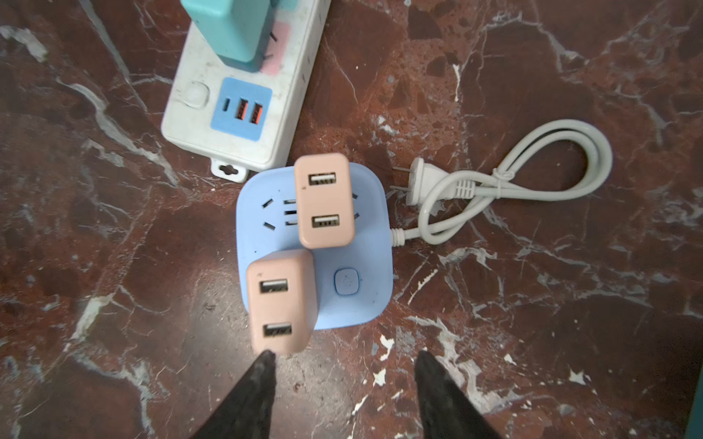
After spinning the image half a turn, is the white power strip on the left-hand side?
no
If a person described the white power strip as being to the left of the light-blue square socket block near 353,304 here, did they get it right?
yes
